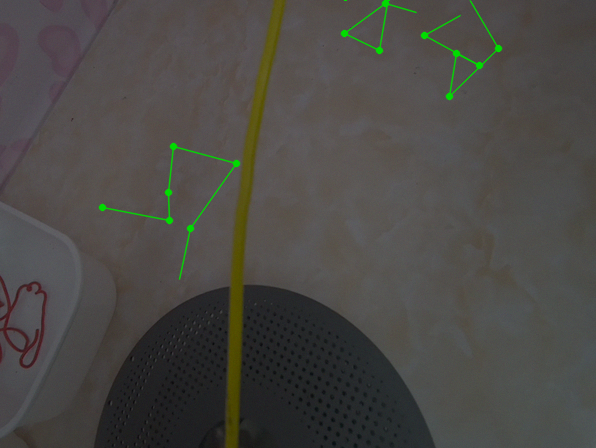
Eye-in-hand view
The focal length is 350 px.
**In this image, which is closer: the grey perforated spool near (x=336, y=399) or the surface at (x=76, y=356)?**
The grey perforated spool near (x=336, y=399).

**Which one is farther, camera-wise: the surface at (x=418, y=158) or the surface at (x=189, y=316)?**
The surface at (x=418, y=158).

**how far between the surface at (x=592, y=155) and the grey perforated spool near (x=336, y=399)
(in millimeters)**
Approx. 229 millimetres.

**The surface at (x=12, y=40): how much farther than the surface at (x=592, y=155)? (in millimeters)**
Approx. 111 millimetres.

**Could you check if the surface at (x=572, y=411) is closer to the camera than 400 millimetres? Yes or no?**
Yes.

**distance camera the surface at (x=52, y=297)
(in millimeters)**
Approx. 315 millimetres.

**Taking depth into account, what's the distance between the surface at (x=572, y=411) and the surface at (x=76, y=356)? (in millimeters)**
Approx. 337 millimetres.

